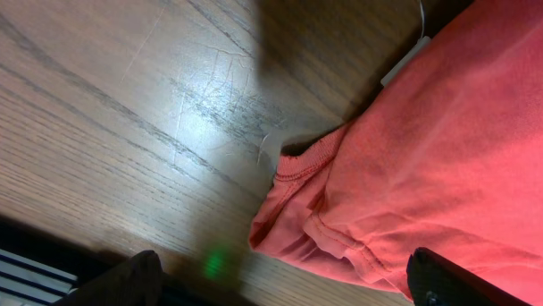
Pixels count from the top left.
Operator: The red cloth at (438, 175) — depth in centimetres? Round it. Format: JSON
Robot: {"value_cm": 17}
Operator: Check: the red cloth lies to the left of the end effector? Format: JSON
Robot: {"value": false}
